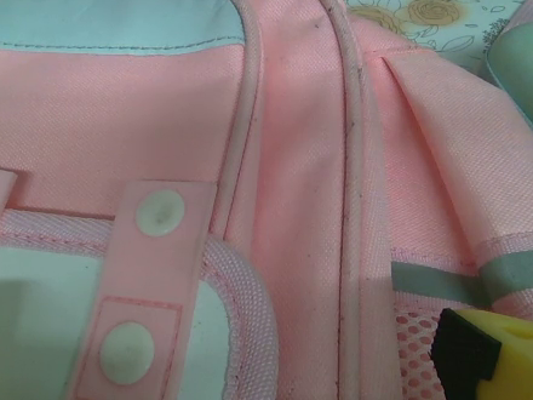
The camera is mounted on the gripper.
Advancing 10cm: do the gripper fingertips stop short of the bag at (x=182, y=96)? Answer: nope
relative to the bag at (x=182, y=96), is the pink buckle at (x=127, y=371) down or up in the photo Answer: down
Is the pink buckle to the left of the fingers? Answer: yep
